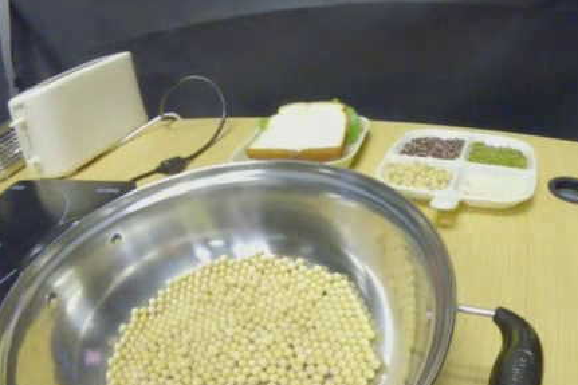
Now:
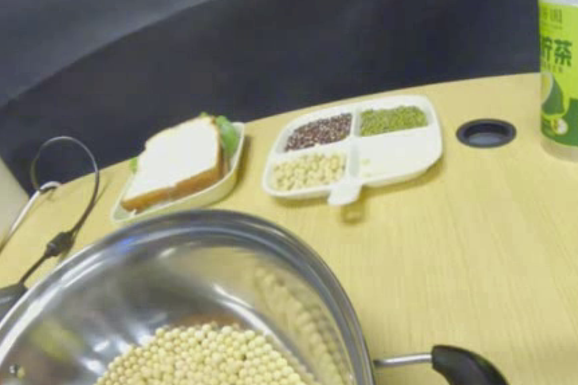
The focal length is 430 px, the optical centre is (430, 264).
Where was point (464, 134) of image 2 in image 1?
[555, 186]
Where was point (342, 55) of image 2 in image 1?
[471, 89]
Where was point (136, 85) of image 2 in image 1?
[278, 57]
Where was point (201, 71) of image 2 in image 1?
[343, 64]
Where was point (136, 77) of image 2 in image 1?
[280, 50]
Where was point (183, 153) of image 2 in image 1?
[311, 127]
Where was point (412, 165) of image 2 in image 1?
[505, 197]
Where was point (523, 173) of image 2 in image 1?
out of view
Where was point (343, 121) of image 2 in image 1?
[456, 144]
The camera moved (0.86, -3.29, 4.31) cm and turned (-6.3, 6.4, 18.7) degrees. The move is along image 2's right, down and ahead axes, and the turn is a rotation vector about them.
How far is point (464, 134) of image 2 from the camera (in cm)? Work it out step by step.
Same point in image 1: (555, 186)
Lens distortion: too large to triangulate
Estimated depth ≈ 39.1 cm
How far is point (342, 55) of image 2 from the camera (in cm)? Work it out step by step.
Same point in image 1: (471, 89)
Lens distortion: too large to triangulate
Estimated depth ≈ 55.2 cm
